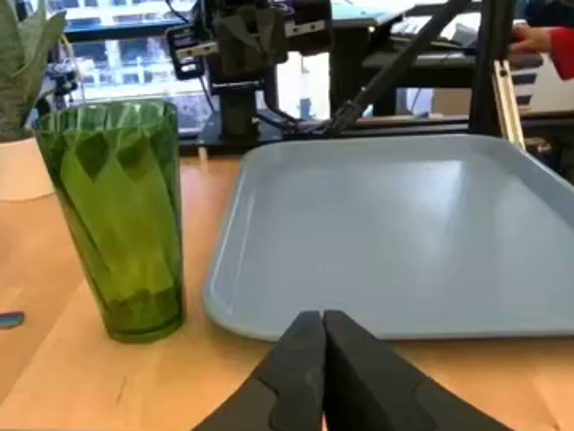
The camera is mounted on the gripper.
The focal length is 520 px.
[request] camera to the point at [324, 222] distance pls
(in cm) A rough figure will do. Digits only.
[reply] 55
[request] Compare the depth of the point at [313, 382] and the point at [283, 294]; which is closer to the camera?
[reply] point at [313, 382]
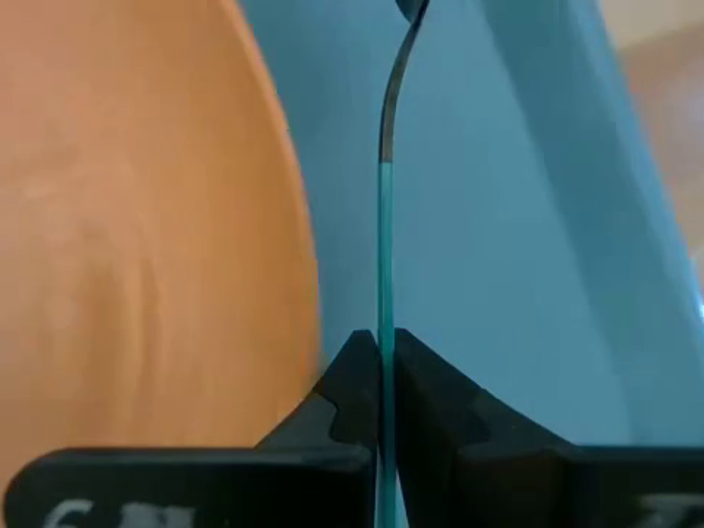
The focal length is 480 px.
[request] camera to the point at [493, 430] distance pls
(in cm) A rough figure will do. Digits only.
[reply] 6
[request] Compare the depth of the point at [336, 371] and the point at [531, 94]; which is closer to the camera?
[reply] point at [336, 371]
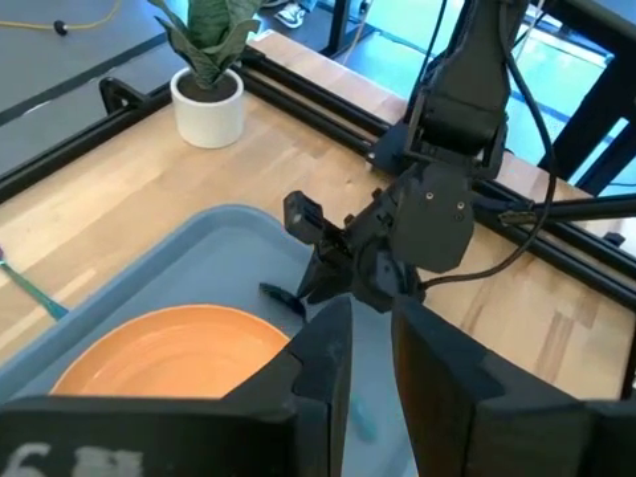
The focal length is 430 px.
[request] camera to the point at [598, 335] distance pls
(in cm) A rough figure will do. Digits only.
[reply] 53
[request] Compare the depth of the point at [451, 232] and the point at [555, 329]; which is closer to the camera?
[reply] point at [451, 232]
